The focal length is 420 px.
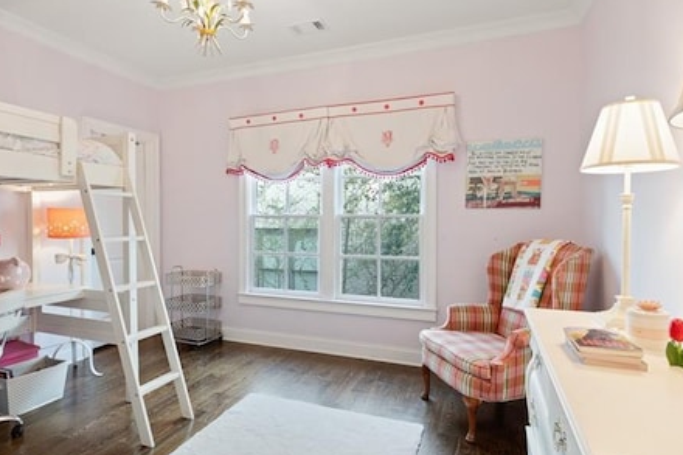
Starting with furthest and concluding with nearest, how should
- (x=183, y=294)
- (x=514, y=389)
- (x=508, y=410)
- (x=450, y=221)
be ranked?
(x=183, y=294)
(x=450, y=221)
(x=508, y=410)
(x=514, y=389)

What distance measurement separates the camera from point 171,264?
4.33 m

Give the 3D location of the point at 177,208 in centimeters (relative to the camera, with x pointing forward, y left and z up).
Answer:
(428, 173, 19)

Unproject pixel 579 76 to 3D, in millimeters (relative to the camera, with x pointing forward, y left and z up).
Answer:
(3121, -1697, 1076)

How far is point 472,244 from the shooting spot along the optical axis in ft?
11.1

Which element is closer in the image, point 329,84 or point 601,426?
point 601,426

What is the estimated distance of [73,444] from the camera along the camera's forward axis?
2.17 metres

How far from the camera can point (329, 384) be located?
3.07 metres

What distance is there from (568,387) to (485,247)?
2.42 m

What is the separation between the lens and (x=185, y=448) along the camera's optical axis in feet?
7.08

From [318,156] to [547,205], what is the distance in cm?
185

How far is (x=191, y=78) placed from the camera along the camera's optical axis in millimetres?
4170

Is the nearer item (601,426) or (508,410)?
(601,426)

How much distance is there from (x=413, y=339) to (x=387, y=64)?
232cm

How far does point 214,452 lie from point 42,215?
7.89 feet

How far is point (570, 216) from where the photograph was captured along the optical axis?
3.15 m

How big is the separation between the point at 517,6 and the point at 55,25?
11.1 feet

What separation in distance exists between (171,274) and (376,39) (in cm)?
296

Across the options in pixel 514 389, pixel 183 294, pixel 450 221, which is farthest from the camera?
pixel 183 294

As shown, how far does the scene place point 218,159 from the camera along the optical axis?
4.13m

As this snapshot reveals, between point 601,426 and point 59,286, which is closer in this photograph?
point 601,426

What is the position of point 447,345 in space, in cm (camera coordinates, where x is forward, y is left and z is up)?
(257, -64, -72)

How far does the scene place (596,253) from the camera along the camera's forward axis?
2.76 metres
